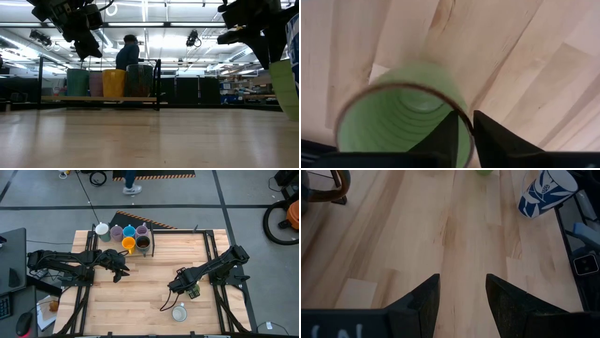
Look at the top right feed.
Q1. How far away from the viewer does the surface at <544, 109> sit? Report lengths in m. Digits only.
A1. 0.225

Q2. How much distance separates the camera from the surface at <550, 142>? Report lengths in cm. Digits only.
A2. 25.6

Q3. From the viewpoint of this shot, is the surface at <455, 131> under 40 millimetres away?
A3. No

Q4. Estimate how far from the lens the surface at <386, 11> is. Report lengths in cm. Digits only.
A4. 16.5

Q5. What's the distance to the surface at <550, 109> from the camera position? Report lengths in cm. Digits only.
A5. 22.4

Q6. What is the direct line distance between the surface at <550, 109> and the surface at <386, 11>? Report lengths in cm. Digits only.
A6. 23.2

